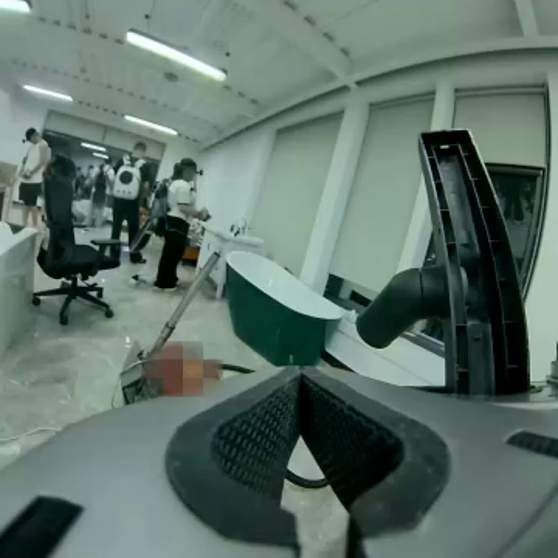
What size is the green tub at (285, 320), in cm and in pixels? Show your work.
Real span: about 96.9 cm
Opposite edges: (226, 280), (323, 347)
Span in the image = sqrt((323 - 226)^2 + (347 - 280)^2) = 118 px
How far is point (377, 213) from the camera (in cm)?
203.9
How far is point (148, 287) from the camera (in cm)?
235.1
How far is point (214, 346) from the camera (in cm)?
171.4
